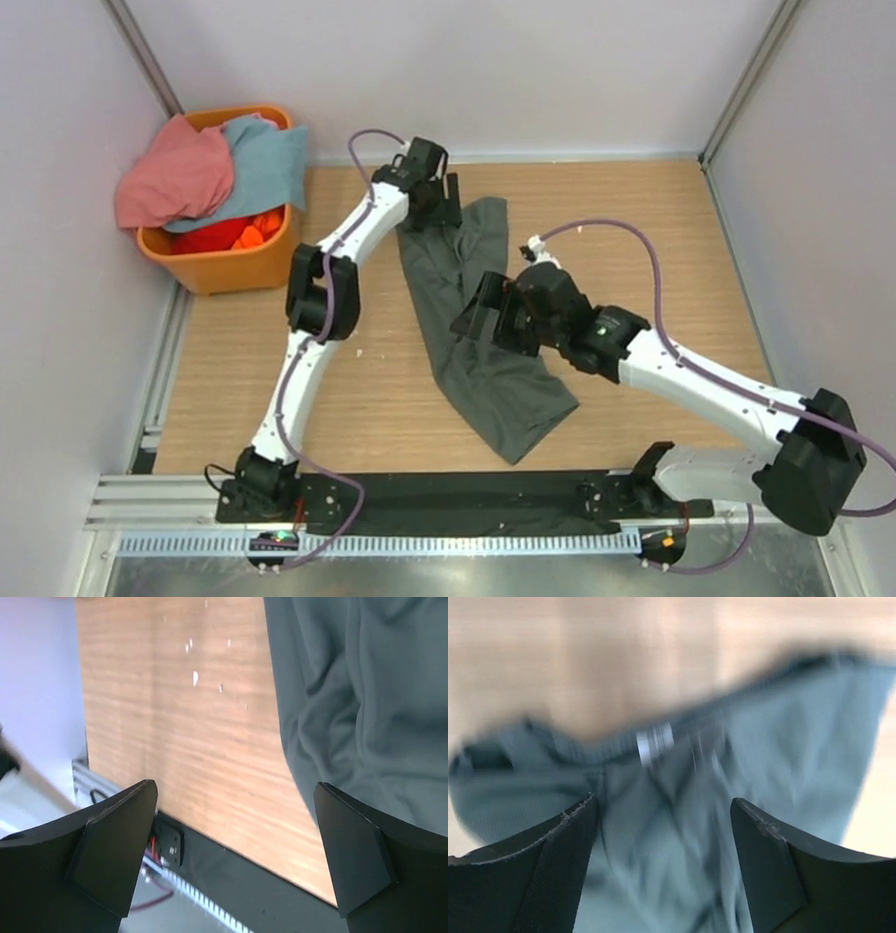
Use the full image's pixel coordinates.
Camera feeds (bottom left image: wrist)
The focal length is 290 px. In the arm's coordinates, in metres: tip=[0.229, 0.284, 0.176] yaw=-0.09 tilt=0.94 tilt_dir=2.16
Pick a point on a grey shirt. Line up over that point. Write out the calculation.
Grey shirt: at (379, 688)
Spot straight below the gripper: (343, 750)
Gap right in the image: about 0.027 m
Gap up in the image: about 0.055 m
Image right, in the arm's axes = (cos(yaw), sin(yaw)) = (cos(-0.09), sin(-0.09)) = (0.996, -0.090)
Image up, in the arm's axes = (-sin(yaw), cos(yaw)) = (0.090, 0.996)
Move = gap right * image right + gap up * image up = 0.027 * (0.996, -0.090) + 0.055 * (0.090, 0.996) = (0.032, 0.052) m
New position = tip + move = (0.229, 0.284) + (0.032, 0.052) = (0.261, 0.336) m
Distance to move = sqrt(0.032^2 + 0.052^2) = 0.061 m
Already lined up (within 0.02 m)? 0.061 >= 0.02, so no
